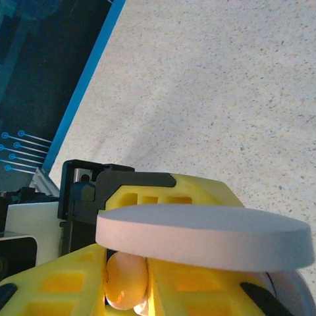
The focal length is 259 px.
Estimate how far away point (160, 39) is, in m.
0.526
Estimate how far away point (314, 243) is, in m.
0.281
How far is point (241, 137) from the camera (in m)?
0.365
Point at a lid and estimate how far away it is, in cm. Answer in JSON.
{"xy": [201, 234], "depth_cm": 5.5}
